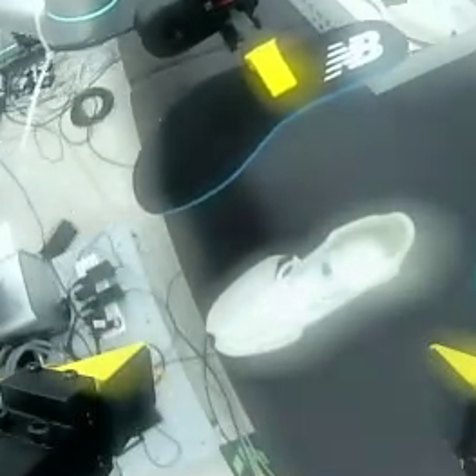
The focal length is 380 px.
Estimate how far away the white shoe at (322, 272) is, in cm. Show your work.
Actual span ≈ 27.8 cm
Opposite edges: (216, 341), (408, 217)
Apparent span = √((408 − 216)² + (341 − 217)²) = 229 px
Distance from the camera = focal length × actual span / apparent span = 380 × 27.8 / 229 = 46.1 cm
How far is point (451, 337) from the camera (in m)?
0.519
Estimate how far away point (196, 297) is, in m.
0.515
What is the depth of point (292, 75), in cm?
27.9
